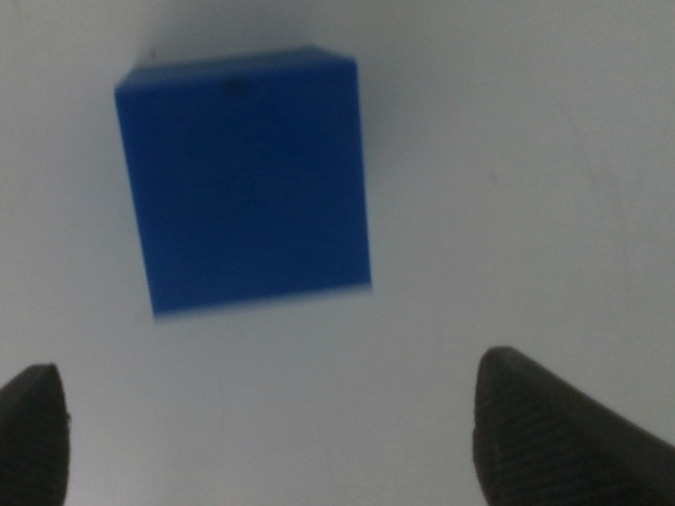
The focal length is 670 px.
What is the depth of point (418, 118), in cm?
19.2
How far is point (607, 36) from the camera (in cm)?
18.9
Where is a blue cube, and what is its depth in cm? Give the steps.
Location: (241, 126)
Endpoints: (133, 193), (361, 161)
Size in the image = √((361 - 133)² + (193 - 161)²) = 230 px
Real size ≈ 4.6 cm
Distance from the camera = focal length · real size / size in the image = 670 · 4.6 / 230 = 13.4 cm
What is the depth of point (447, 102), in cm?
19.1
